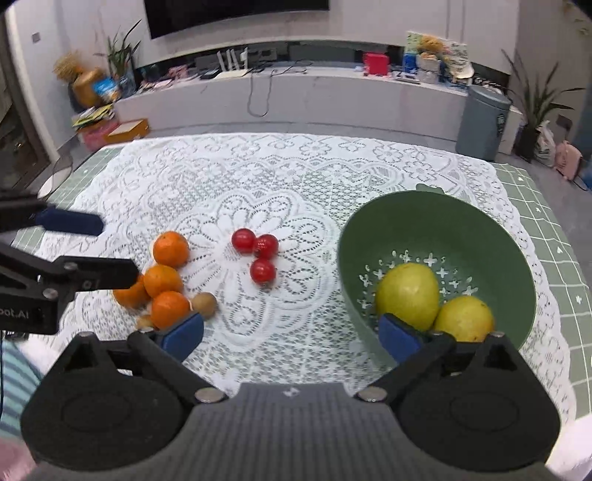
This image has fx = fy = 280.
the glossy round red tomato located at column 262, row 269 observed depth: 294 millimeters.
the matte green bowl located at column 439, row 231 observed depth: 288 millimeters.
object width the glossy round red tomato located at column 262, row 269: 28 millimeters.
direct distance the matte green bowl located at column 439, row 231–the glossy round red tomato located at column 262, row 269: 206 millimeters.
